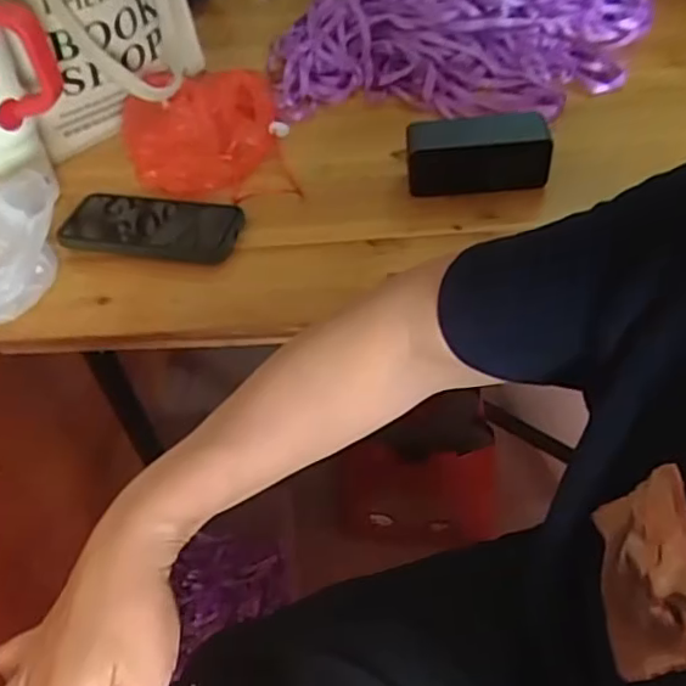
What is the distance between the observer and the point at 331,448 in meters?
0.429

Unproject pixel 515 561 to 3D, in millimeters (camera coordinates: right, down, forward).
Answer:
(128, 163, 530)

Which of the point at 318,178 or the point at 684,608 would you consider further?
the point at 318,178

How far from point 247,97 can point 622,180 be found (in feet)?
1.405

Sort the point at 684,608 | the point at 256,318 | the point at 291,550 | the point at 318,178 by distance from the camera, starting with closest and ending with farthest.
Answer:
the point at 684,608
the point at 256,318
the point at 318,178
the point at 291,550

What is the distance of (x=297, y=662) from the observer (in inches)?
19.80

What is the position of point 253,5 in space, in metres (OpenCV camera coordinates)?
(-0.128, -0.481, 1.013)

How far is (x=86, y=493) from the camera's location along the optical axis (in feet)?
3.476

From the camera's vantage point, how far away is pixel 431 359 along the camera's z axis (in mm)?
421

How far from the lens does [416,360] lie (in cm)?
41.9

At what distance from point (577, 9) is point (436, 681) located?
0.763m

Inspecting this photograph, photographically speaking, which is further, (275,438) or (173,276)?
(173,276)

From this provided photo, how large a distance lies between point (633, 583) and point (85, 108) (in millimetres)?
695

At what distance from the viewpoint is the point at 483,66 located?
80.9 cm

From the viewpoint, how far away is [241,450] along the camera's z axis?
0.379m

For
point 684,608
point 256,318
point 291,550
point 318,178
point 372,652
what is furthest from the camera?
point 291,550

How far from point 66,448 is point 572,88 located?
2.675 feet

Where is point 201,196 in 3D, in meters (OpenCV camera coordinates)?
(-0.143, -0.147, 0.714)

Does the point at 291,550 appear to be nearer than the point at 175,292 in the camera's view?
No

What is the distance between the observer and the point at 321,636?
51.2cm

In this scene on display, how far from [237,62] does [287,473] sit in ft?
2.427

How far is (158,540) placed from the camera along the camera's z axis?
345 millimetres

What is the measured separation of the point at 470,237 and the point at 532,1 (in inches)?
15.01
